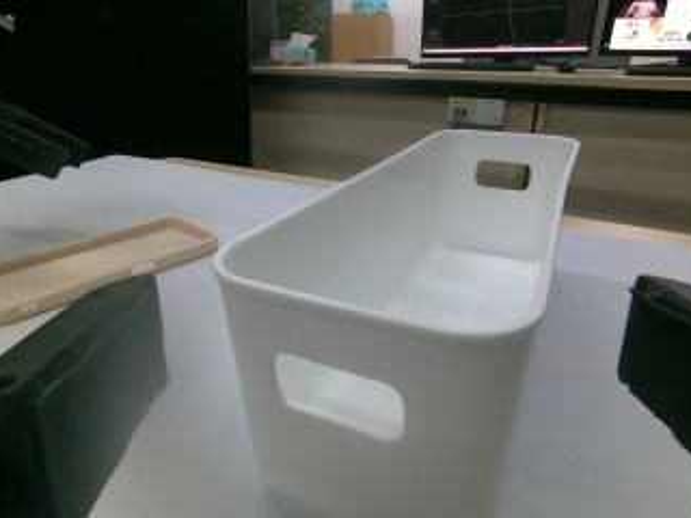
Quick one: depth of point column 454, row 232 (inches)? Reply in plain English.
That's 15.0 in.
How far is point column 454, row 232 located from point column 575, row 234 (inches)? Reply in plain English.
Looks like 4.7 in.
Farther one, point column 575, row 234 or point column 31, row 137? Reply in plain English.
Point column 575, row 234 is the more distant one.
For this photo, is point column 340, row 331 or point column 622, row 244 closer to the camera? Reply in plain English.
Point column 340, row 331, I think.
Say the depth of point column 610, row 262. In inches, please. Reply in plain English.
It's 14.3 in away.
